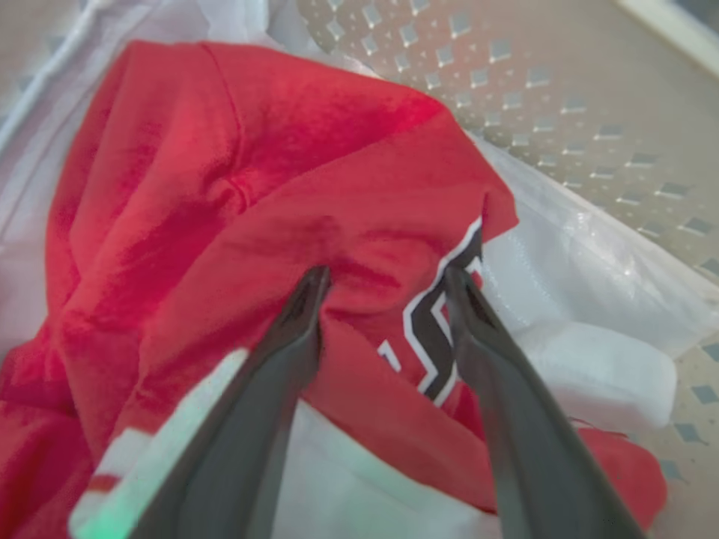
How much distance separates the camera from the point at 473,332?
82mm

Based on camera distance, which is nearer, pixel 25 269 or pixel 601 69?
pixel 601 69

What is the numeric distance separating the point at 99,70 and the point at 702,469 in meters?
0.199

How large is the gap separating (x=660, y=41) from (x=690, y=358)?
89 millimetres

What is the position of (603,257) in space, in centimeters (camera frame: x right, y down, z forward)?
(8.2, -0.4, 11.8)

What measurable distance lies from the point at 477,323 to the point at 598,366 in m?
0.057

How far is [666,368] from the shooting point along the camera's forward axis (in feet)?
0.341

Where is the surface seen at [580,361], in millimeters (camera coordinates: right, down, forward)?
(71, 29, 113)

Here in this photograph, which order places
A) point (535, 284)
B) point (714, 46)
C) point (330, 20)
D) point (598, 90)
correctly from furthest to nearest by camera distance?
point (535, 284) > point (330, 20) > point (598, 90) > point (714, 46)

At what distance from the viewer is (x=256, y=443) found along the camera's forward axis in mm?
66

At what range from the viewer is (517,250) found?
0.416 ft

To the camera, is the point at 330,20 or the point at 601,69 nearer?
the point at 601,69

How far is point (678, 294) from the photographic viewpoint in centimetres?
10.4

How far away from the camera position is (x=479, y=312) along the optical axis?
87 mm

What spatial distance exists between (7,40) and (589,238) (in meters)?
0.172

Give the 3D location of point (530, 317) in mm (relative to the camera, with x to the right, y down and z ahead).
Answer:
(61, 17, 127)

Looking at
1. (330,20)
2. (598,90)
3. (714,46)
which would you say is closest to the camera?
(714,46)

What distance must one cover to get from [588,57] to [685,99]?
0.073 ft

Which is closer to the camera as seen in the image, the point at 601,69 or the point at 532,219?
the point at 601,69

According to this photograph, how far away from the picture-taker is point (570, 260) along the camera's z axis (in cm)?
12.2

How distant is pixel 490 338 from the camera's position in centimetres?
8.0

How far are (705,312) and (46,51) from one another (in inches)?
7.57

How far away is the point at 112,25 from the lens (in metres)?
0.095
